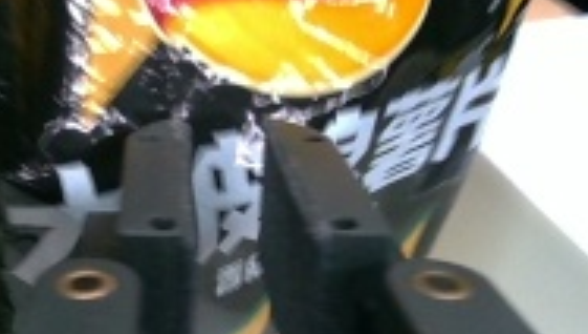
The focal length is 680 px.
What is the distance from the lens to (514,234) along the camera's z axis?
221 mm

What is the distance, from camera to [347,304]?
3.13 inches

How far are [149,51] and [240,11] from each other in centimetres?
1.5

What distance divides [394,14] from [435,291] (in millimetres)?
67

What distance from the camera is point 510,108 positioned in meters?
0.414

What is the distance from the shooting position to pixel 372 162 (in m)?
0.132

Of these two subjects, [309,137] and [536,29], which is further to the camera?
[536,29]

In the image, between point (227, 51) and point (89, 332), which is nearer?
point (89, 332)

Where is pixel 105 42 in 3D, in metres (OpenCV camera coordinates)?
(-0.024, -0.016, 0.086)

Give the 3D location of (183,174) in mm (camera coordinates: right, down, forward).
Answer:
(-14, 1, 83)

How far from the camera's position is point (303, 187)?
0.282 feet

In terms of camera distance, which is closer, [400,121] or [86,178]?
[86,178]

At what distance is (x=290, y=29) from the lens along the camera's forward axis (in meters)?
0.101

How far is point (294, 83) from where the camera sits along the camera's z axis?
0.103 metres

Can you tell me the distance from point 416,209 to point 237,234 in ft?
0.201

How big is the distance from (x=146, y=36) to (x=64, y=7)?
12mm

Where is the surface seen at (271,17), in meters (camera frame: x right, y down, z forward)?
(-0.003, -0.021, 0.098)

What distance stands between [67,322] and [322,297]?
29mm

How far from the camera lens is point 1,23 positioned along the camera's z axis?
8.0 cm

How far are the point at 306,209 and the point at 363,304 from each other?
1.2 centimetres

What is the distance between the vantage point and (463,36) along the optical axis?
0.468ft

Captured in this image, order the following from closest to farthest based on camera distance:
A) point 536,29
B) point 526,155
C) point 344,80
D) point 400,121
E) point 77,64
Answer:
point 77,64 → point 344,80 → point 400,121 → point 526,155 → point 536,29

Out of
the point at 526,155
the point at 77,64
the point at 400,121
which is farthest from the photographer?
the point at 526,155
